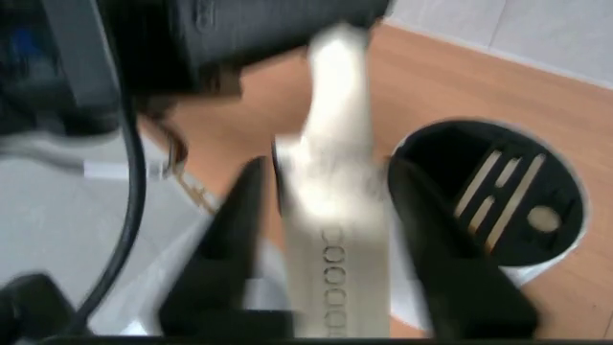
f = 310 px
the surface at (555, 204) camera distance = 24.3 cm
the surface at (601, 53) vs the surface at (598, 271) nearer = the surface at (598, 271)
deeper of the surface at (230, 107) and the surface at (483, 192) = the surface at (230, 107)
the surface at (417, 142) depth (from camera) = 29.4 cm
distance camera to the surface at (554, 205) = 24.3 cm
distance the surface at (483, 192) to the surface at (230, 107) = 56.8 cm
